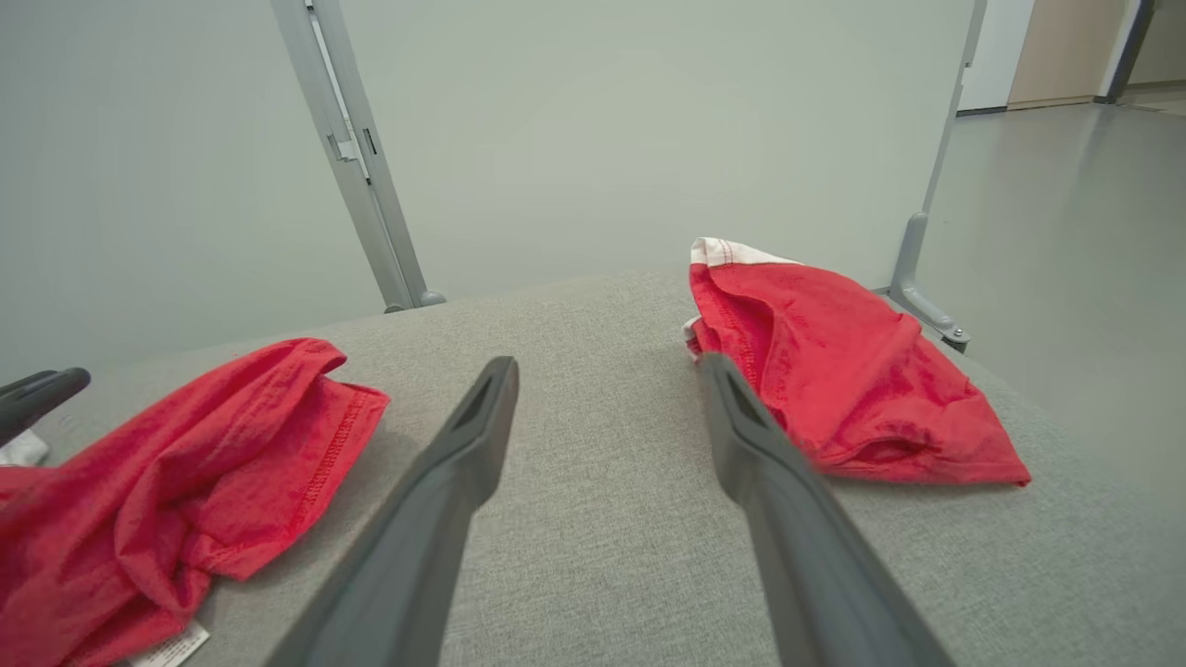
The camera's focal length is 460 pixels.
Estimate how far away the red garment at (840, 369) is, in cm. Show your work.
Real size ≈ 18.7 cm
Opposite edges: (699, 239), (962, 483)
Size in the image = sqrt((962 - 699)^2 + (483 - 239)^2) = 359 px
Depth = focal length * real size / size in the image = 460 * 18.7 / 359 = 24.0 cm
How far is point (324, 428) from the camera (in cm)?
23.5
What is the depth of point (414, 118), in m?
0.64
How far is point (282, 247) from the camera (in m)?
0.67
